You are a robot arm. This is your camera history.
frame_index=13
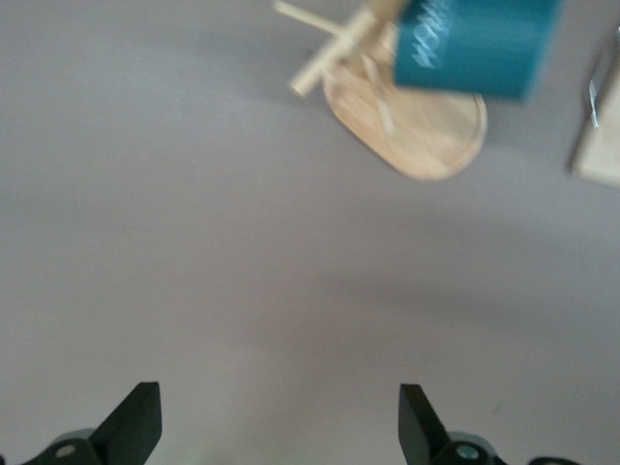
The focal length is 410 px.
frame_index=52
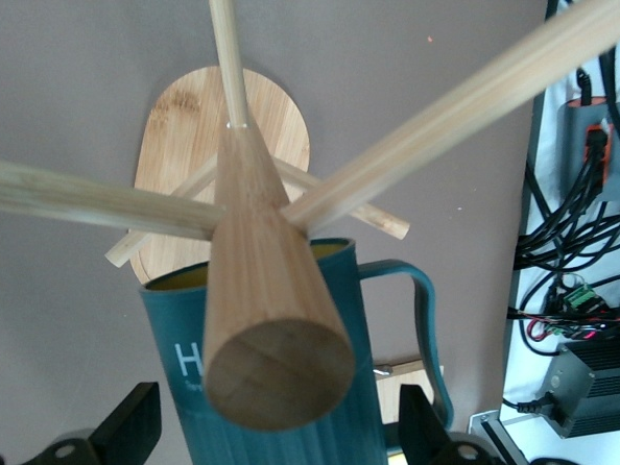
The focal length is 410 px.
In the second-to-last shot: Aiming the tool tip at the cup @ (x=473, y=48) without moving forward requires 5 inches right and 8 inches up.
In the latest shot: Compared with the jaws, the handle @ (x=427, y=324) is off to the right.
